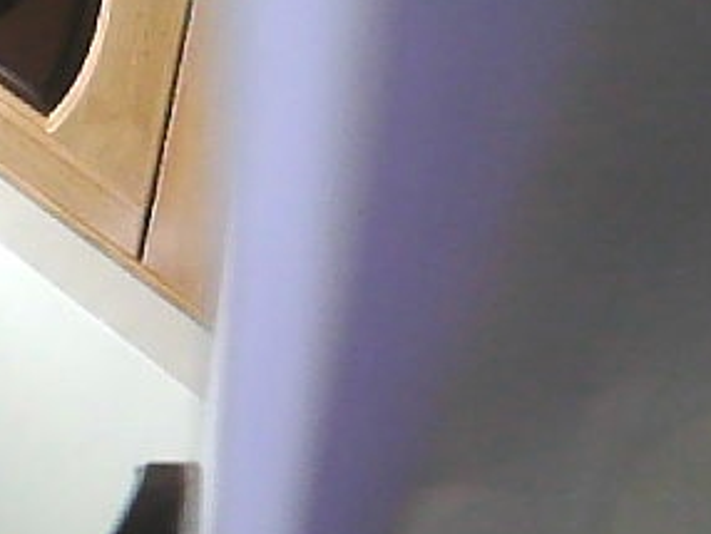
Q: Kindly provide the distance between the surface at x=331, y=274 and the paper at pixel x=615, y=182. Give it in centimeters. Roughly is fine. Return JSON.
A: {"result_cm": 18}
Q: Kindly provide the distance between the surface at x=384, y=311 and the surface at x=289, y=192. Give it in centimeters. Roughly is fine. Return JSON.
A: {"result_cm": 9}
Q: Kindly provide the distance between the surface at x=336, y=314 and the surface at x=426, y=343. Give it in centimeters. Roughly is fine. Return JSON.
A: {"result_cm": 13}
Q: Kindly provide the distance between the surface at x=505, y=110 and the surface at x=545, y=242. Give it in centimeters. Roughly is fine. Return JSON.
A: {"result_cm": 4}
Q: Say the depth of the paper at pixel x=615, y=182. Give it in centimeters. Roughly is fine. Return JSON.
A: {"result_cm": 34}
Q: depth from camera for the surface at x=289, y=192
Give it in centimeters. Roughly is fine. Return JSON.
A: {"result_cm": 29}
